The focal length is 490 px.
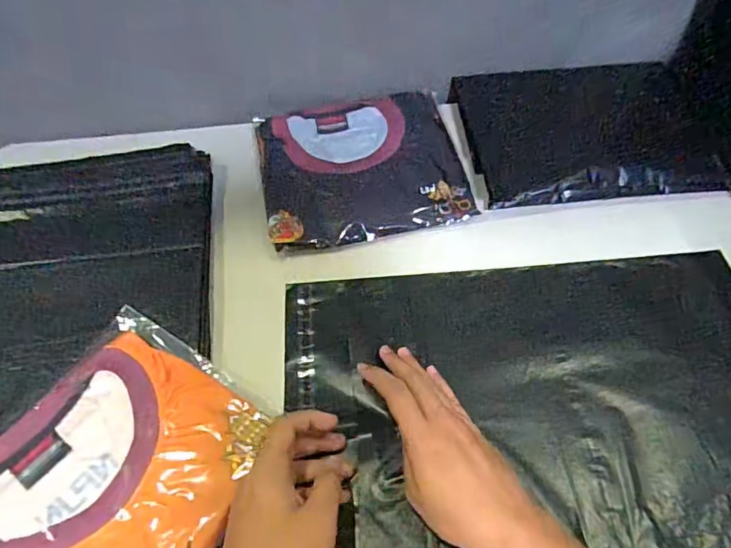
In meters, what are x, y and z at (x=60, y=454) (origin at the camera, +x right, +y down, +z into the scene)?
(-0.247, 0.146, 0.397)

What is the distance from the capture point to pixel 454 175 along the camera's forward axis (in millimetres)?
592

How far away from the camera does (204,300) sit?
0.50 m

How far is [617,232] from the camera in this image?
1.850 feet

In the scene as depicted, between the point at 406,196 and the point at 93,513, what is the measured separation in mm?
420

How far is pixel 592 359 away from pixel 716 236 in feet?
0.74

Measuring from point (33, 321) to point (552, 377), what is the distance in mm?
499

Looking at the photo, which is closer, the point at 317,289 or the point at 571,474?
the point at 571,474

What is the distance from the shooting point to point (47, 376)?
448 millimetres

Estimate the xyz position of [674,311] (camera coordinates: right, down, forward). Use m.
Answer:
(0.313, 0.038, 0.496)

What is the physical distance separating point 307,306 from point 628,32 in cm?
50.5

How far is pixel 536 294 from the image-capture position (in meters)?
0.52

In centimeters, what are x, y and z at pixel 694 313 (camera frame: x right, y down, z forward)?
(33.3, 4.0, 49.6)

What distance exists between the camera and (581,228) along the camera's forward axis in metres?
0.57

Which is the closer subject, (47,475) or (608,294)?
(47,475)

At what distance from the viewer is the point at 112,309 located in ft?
1.58

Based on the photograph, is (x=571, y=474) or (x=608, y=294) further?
(x=608, y=294)

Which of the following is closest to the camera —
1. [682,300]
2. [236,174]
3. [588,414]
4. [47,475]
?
[47,475]

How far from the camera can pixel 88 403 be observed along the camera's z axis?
0.42m

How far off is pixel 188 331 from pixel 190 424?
9.9cm

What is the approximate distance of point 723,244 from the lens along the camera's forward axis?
53.4 cm

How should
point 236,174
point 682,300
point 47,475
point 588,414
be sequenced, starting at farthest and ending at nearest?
1. point 236,174
2. point 682,300
3. point 588,414
4. point 47,475

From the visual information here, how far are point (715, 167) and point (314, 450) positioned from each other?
1.774ft
